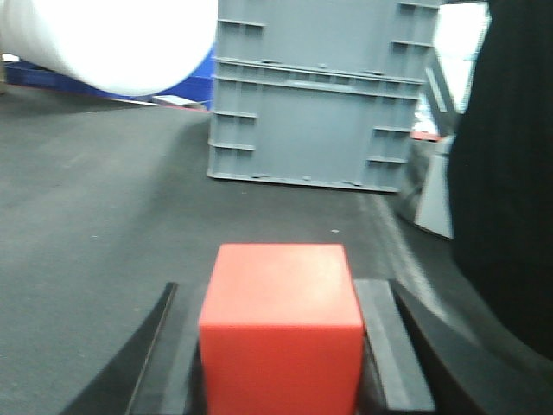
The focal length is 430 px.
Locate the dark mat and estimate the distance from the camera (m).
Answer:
[104,216], 0.659 m

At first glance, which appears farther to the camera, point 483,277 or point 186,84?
point 186,84

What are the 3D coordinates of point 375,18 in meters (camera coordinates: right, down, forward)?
(0.177, -0.311, 0.767)

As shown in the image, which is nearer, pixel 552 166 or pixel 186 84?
pixel 552 166

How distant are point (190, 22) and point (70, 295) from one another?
3.371ft

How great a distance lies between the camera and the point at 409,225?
0.751m

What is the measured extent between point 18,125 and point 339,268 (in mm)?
1137

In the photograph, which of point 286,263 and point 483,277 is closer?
point 286,263

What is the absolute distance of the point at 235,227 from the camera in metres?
0.672

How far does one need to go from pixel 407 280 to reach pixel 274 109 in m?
0.402

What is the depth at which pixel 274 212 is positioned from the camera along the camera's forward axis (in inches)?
29.16

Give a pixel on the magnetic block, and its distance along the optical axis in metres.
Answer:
[282, 319], 0.086 metres

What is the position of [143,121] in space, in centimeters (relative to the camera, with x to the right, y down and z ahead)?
(-36.6, -19.8, 118.1)

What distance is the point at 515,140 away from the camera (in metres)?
0.385

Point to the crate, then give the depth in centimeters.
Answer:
(310,113), 81.5 centimeters

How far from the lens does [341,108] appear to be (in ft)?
2.677

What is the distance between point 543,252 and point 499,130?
0.116m

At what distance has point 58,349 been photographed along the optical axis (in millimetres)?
400

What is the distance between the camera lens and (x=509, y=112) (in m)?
0.390

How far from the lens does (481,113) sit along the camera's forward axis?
1.399 ft
